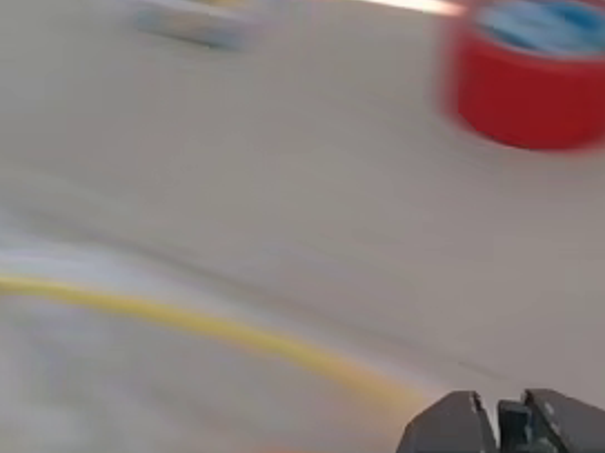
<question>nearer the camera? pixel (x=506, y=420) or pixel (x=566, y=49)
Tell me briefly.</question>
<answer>Pixel (x=506, y=420).</answer>
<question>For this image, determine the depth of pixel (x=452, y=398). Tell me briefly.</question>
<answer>About 89 millimetres.</answer>
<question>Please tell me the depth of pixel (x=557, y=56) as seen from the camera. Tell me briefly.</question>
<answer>It's 452 millimetres away.</answer>
